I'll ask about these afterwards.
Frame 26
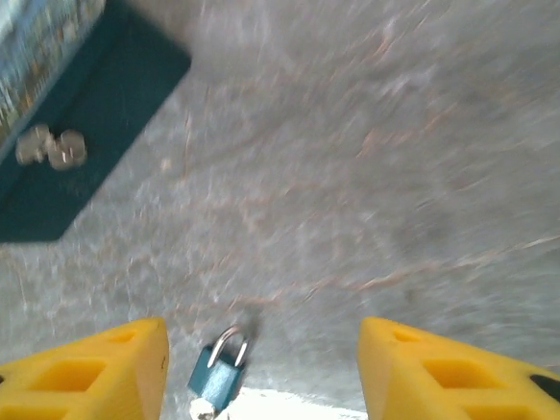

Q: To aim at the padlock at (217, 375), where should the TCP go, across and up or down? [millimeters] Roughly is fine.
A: 23 left, 98 down
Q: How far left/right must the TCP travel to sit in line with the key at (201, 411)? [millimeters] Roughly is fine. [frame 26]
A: 34 left
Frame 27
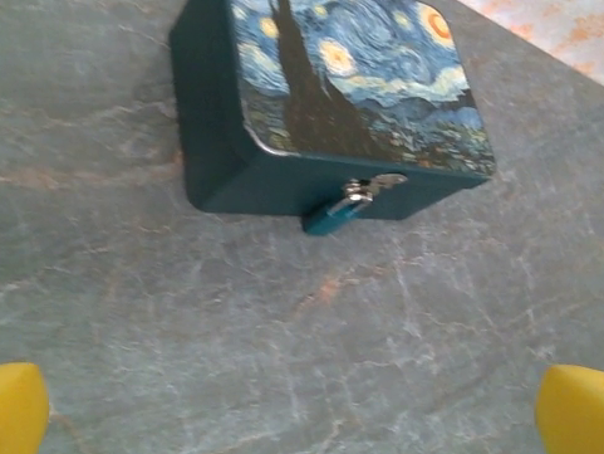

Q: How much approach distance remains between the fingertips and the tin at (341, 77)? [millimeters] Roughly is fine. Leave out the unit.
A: 183
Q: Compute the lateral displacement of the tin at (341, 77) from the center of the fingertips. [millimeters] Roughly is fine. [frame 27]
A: 25 right
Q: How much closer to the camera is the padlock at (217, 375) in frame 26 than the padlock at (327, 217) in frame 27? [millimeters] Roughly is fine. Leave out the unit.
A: 85
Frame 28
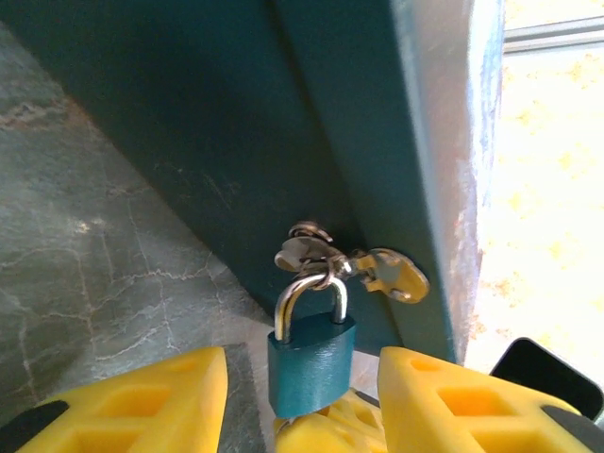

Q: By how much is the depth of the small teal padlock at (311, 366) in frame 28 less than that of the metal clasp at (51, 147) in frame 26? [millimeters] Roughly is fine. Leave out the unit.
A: 101
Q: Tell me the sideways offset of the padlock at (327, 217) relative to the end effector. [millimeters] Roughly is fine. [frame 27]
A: 20 right
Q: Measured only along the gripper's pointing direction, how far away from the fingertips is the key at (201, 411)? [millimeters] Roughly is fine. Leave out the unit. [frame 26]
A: 65
